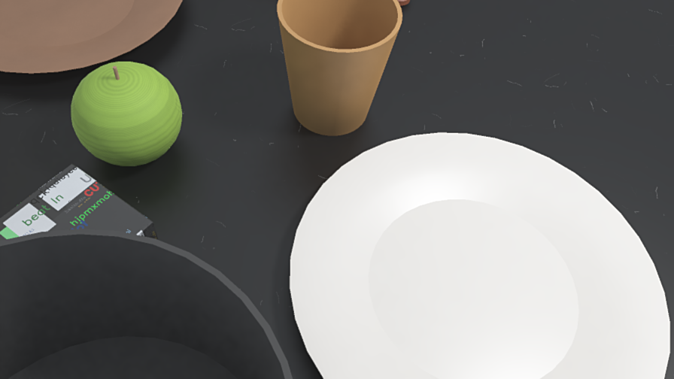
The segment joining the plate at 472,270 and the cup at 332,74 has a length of 16.3 cm.
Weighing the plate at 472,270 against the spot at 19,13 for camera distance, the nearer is the plate at 472,270.
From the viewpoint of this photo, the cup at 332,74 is 41.7 cm away.
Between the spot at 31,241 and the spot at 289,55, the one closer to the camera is the spot at 31,241.
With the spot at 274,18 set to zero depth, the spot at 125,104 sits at -16.0 cm.
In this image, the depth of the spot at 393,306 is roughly 39.6 cm.
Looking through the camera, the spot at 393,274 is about 41.0 cm away.
